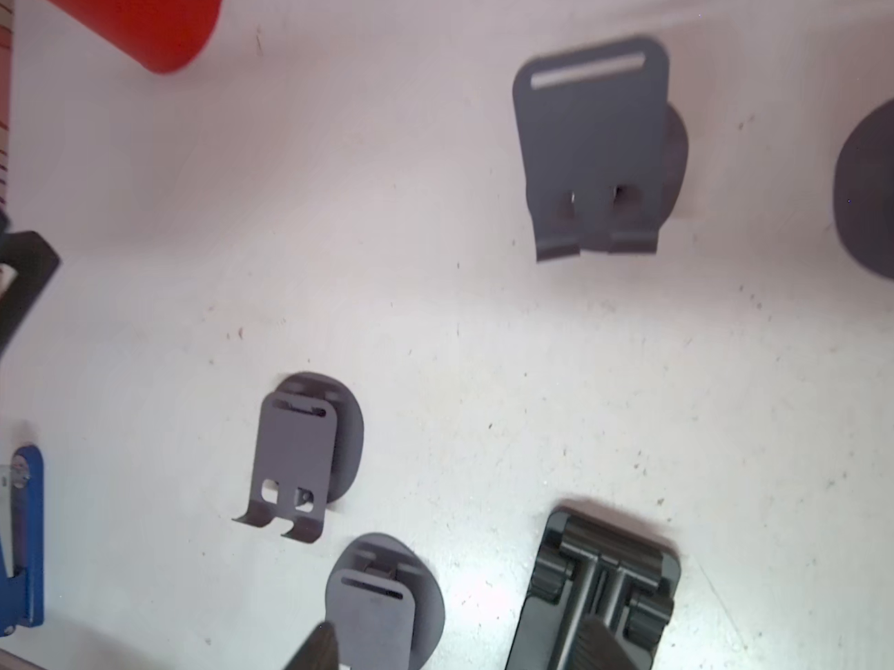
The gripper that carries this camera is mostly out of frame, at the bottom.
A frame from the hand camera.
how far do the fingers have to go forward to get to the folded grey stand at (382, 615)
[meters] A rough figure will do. 0.13
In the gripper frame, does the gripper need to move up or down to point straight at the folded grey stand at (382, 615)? down
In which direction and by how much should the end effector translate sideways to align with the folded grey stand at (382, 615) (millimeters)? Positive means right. -50
